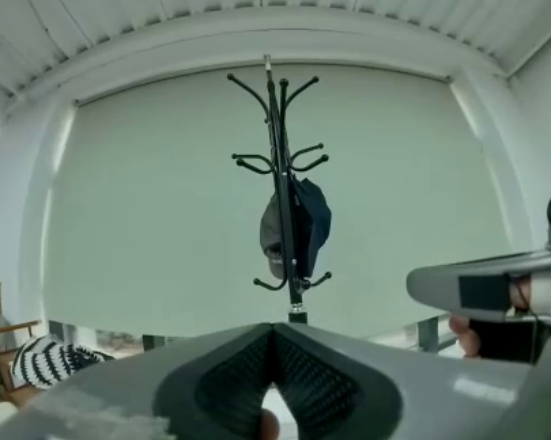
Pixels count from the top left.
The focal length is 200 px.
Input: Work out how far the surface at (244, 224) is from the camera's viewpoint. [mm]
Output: 1062mm.
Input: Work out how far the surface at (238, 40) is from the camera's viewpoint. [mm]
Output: 1180mm.
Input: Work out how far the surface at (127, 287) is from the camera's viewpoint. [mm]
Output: 960mm.
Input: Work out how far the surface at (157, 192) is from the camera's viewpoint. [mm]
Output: 1089mm.
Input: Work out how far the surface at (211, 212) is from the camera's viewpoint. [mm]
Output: 1071mm.
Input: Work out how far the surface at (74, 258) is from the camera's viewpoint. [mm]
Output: 977mm.
